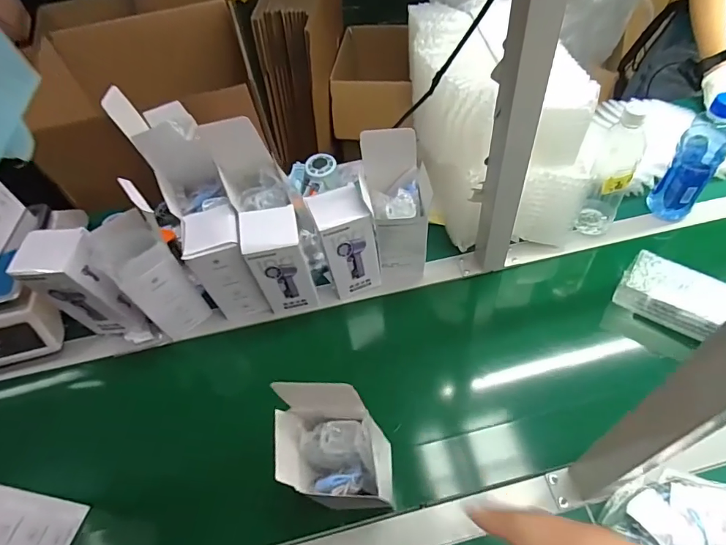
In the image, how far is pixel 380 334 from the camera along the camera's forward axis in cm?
84.8

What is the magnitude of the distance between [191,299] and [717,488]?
703 millimetres

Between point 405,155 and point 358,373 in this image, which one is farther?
point 358,373

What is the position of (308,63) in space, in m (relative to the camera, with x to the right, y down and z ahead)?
(-0.169, -0.659, 1.391)

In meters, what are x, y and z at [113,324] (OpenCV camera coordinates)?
(-0.361, 0.076, 0.664)

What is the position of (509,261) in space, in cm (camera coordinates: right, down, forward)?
(23.9, -1.7, 69.6)

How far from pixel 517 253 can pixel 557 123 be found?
0.720ft

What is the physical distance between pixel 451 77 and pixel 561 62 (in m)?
0.185

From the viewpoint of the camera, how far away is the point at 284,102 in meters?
1.582

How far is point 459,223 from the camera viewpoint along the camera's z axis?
691mm

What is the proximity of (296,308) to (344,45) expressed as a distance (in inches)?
61.34

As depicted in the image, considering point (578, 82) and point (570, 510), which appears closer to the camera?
point (570, 510)

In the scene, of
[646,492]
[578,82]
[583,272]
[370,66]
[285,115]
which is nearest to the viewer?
[646,492]

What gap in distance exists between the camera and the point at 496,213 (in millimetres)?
595

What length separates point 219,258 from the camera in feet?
1.887

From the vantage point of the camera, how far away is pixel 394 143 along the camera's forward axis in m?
0.552

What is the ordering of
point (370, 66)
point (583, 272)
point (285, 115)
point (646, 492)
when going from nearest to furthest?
point (646, 492)
point (583, 272)
point (285, 115)
point (370, 66)

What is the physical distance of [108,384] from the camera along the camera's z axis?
2.889ft

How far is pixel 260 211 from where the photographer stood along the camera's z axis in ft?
1.917

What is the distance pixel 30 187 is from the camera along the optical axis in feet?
2.390

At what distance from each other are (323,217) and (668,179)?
0.561 meters

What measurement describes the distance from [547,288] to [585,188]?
0.848 ft
